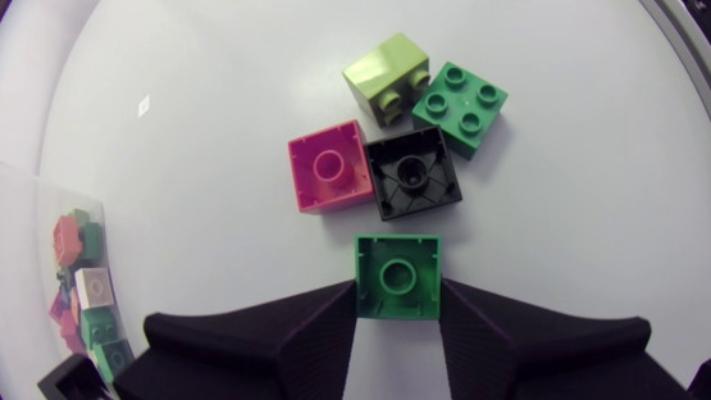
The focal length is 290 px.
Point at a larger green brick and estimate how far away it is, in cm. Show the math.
Location: (461, 108)
Opposite edges: (427, 90), (490, 128)
Size in pixels = sqrt((490 - 427)^2 + (128 - 90)^2) = 74 px
Actual size: about 3.0 cm
Depth = focal length * actual size / size in pixels = 290 * 3.0 / 74 = 11.8 cm
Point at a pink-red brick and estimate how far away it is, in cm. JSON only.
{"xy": [329, 163], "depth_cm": 12.0}
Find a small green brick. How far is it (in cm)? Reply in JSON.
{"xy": [397, 272], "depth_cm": 10.9}
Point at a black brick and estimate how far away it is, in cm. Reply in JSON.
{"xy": [414, 173], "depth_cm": 11.7}
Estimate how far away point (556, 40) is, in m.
0.13
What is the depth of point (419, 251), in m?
0.11
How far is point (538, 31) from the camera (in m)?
0.13
